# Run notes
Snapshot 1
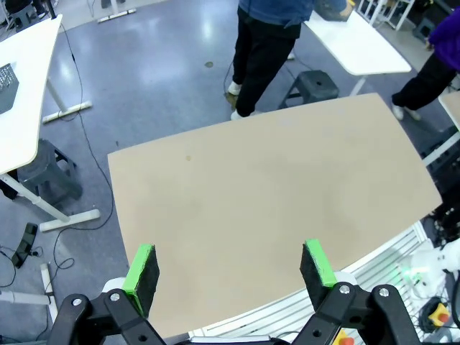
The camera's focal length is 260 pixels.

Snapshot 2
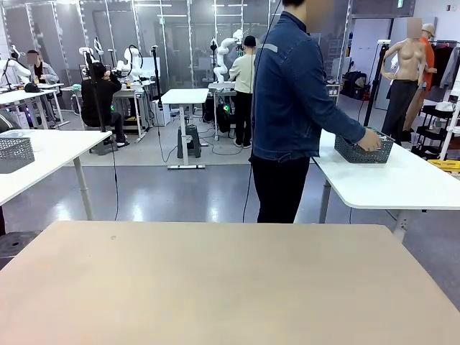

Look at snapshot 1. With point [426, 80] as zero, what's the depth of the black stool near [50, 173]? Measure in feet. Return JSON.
{"result_ft": -1.0}
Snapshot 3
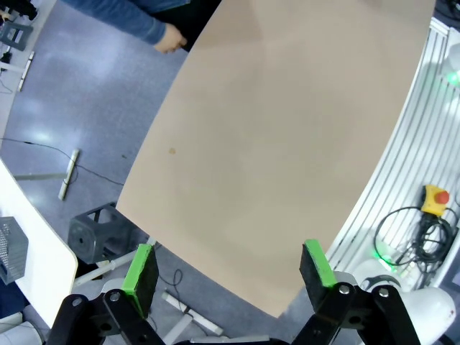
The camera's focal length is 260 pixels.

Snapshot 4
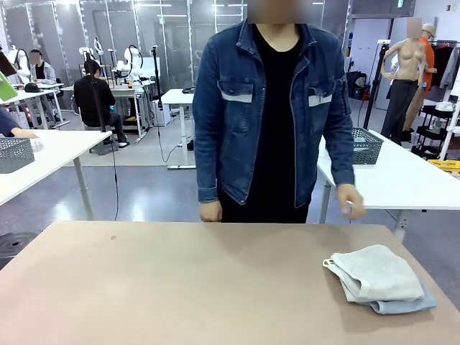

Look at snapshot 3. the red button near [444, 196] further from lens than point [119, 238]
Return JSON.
{"result": false}
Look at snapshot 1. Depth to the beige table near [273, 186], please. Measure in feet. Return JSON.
{"result_ft": 2.7}
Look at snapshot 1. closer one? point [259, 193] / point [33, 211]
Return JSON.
{"result": "point [259, 193]"}
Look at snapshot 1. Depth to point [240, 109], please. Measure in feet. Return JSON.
{"result_ft": 6.0}
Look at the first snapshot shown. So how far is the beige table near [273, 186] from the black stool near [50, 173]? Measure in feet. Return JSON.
{"result_ft": 4.3}
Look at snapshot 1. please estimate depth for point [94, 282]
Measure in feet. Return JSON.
{"result_ft": 4.6}
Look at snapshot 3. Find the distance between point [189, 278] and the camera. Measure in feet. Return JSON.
{"result_ft": 5.5}
